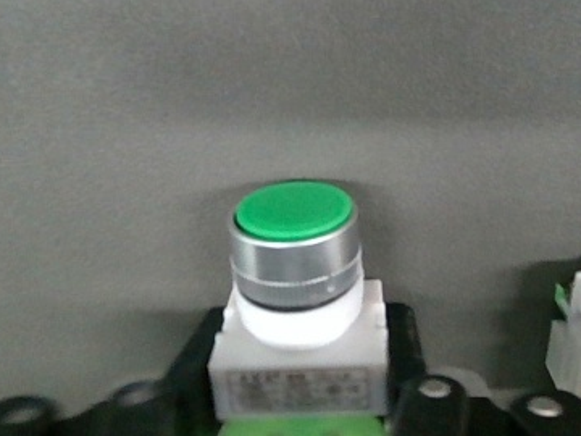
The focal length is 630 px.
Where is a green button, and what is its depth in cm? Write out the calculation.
Location: (296, 210)
Opposite edges: (236, 211), (352, 211)
Span in pixels = 352 - 236 = 116 px
Actual span ≈ 2.4 cm
Depth = focal length × actual span / span in pixels = 630 × 2.4 / 116 = 13.0 cm
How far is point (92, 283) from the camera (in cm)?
15.1
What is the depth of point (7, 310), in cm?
15.3
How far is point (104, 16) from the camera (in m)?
0.130
